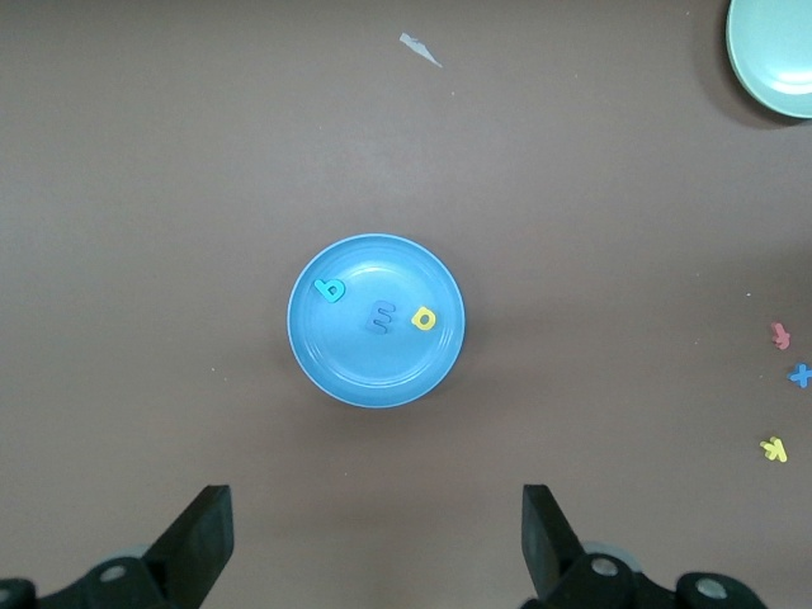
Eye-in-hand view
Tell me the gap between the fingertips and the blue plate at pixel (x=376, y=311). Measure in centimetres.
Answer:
Distance is 40.5cm.
